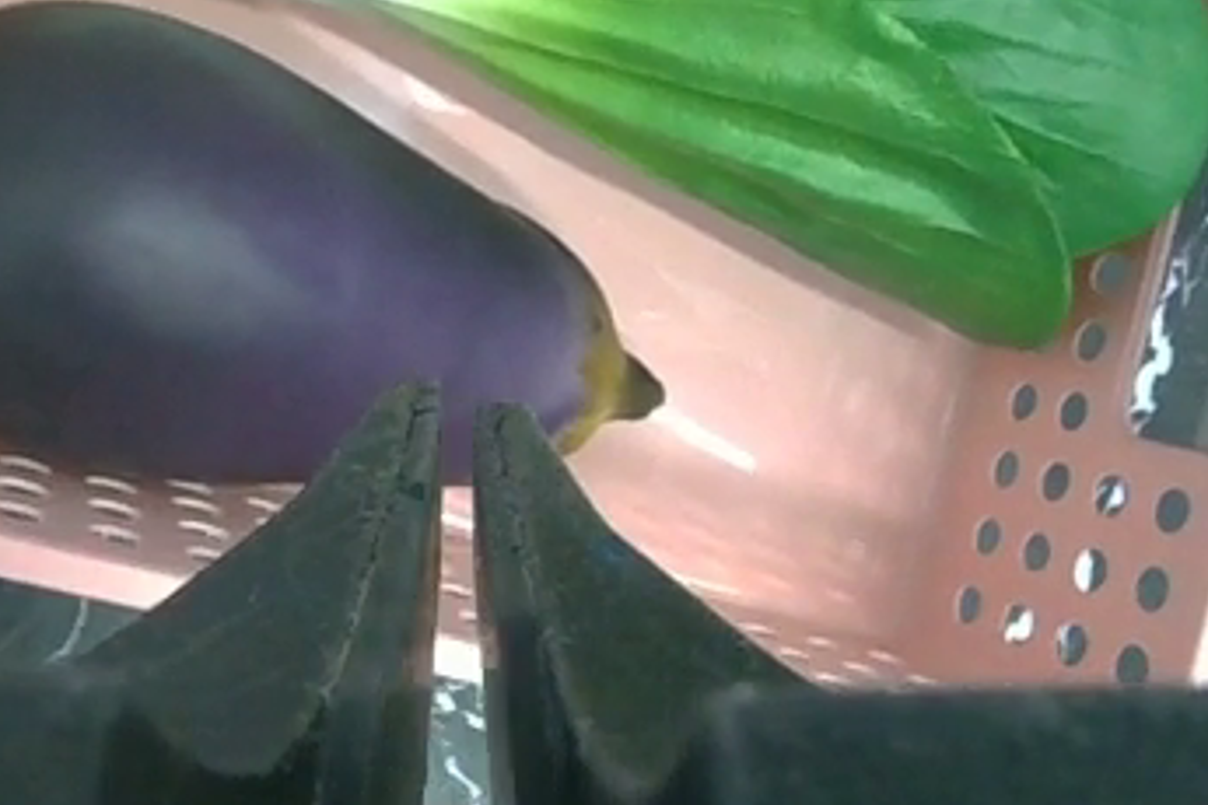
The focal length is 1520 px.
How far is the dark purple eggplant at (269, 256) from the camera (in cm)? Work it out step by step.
Actual span ~ 6.8 cm
Edge pixels: (141, 477), (353, 114)
Span in pixels = sqrt((353 - 141)**2 + (477 - 114)**2) = 420 px
Distance = focal length * actual span / span in pixels = 1520 * 6.8 / 420 = 24.6 cm
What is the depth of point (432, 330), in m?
0.245
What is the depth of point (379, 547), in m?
0.101
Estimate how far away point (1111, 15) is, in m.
0.263
